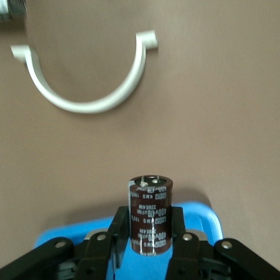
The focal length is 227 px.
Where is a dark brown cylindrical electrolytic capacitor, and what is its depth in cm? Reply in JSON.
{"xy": [149, 213], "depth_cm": 13.6}
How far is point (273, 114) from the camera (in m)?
0.309
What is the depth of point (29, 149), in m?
0.336
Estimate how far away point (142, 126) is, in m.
0.322
